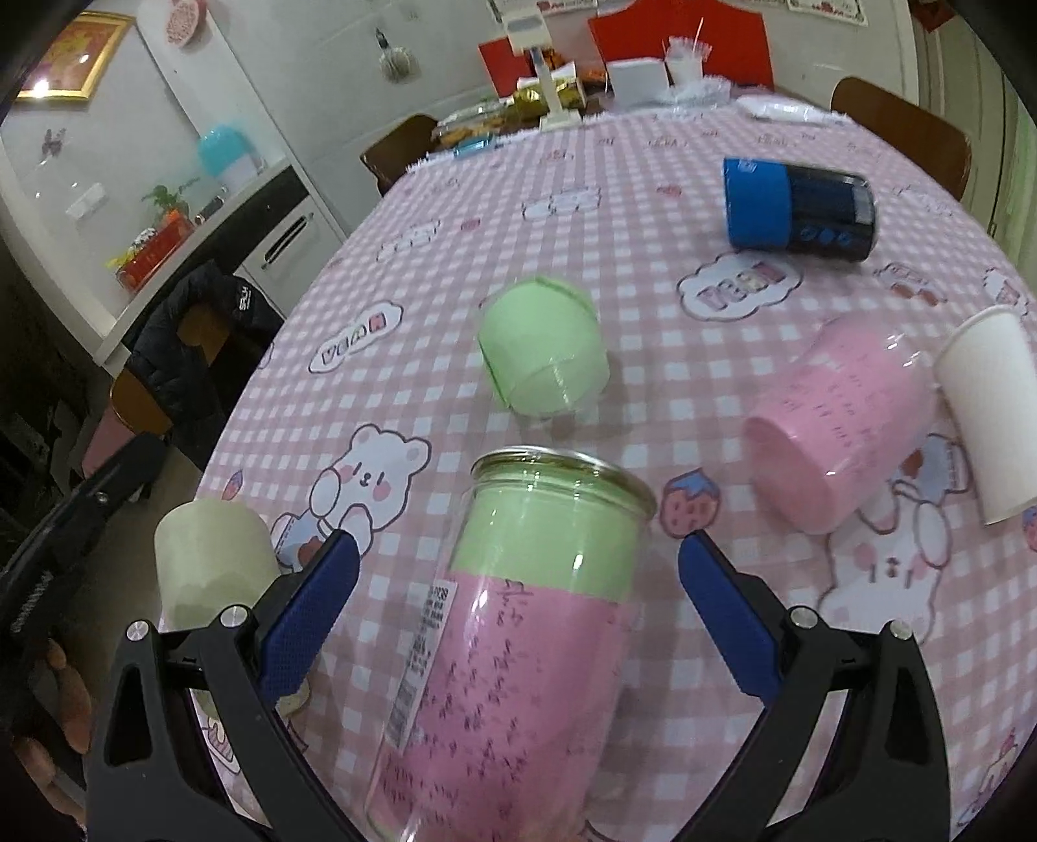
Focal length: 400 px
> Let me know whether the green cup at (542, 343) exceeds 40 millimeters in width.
yes
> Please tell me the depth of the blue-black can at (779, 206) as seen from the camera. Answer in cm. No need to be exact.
~18 centimeters
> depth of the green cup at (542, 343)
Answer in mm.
~167 millimeters
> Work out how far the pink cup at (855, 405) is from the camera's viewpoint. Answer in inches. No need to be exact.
~4 inches
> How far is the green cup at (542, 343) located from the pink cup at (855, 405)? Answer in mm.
~126 millimeters
